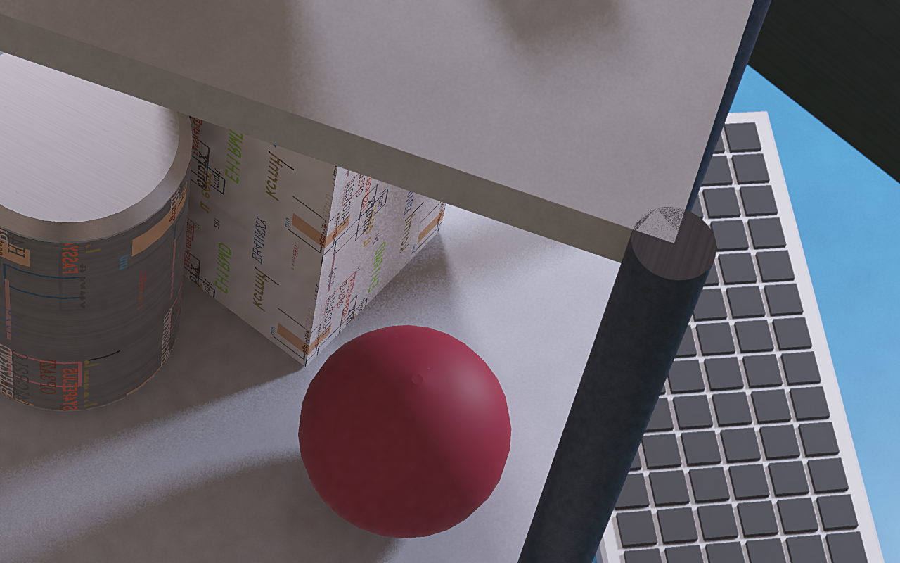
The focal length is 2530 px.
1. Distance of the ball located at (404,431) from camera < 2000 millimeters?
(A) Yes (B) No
(A)
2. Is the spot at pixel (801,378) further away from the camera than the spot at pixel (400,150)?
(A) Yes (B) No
(A)
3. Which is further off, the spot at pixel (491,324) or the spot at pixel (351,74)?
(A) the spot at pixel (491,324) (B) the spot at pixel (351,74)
(A)
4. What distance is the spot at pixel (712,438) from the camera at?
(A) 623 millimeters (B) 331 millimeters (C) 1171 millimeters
(C)
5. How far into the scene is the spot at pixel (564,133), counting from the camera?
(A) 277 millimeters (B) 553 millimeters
(B)
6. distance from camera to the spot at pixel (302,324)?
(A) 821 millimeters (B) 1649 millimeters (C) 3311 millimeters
(A)
